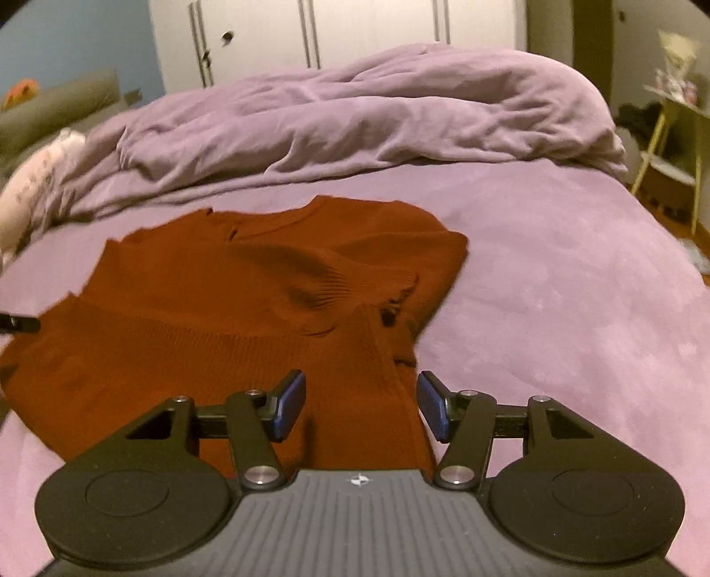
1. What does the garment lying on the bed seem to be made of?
It seems to be made of a soft knitted fabric.
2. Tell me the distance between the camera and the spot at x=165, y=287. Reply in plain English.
In camera coordinates, the spot at x=165, y=287 has a depth of 30.2 cm.
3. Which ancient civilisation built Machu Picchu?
Machu Picchu was built by the Inca.
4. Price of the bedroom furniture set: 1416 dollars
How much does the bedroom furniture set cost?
The bedroom furniture set costs 1416 dollars.
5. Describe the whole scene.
This is a bedroom with a large bed covered in pale purple bedding, and a bunched-up cover lies across the far side. A rust-brown garment is spread out on the bed in front of a gripper with two black fingers. White cupboard doors stand behind the bed, and a small table with yellowish legs is on the right.
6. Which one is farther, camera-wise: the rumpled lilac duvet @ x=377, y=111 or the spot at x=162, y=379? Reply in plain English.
Between the spot at x=162, y=379 and the rumpled lilac duvet @ x=377, y=111, the one that lies farther from the camera is the rumpled lilac duvet @ x=377, y=111.
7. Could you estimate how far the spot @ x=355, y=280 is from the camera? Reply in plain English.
From the viewpoint of this photo, the spot @ x=355, y=280 is 26.5 cm away.
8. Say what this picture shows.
A rust-brown knitted garment lies on a lilac-covered bed, with a black and grey gripper in the foreground.
